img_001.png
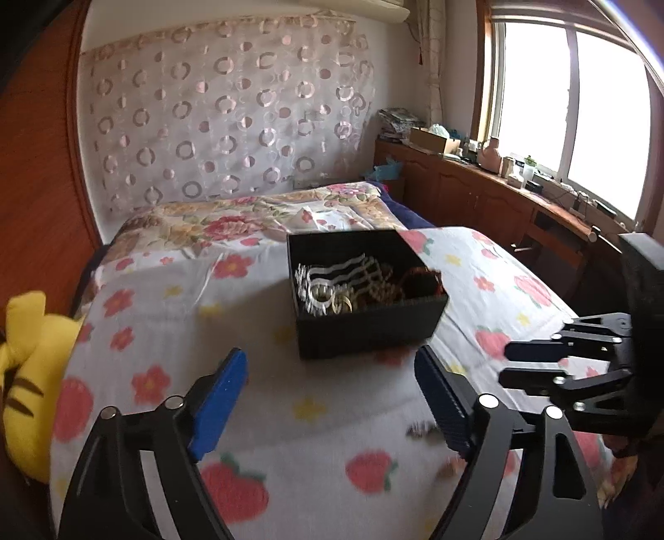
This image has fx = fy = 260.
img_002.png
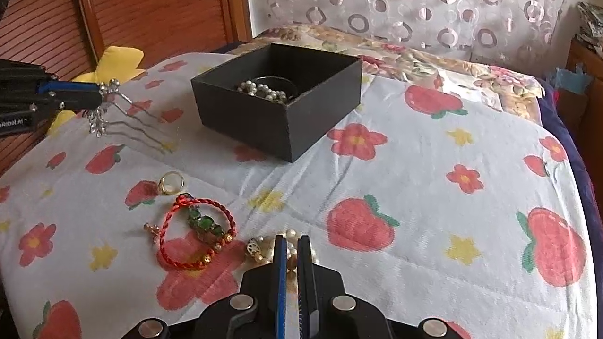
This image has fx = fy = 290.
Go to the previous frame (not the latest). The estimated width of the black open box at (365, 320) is 130mm.
